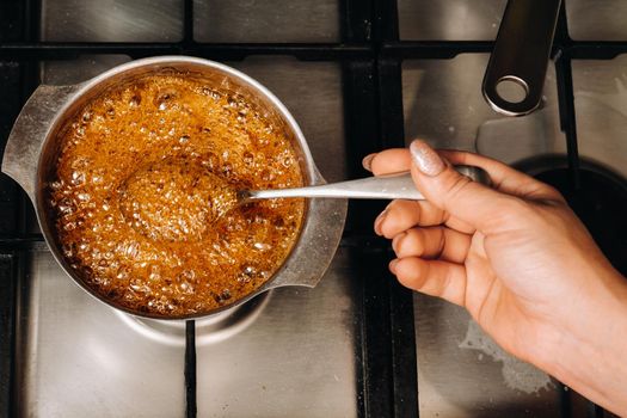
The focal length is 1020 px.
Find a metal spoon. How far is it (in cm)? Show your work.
Pixel: (332, 190)
Endpoints: (210, 200), (485, 178)
Apparent size = sqrt((485 - 210)^2 + (200 - 178)^2) = 276 px
Real size ≈ 16.5 cm
Distance from the camera = focal length * real size / apparent size = 1020 * 16.5 / 276 = 61.0 cm
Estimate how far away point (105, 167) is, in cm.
62.9
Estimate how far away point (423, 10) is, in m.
0.747
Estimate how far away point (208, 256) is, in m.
0.627
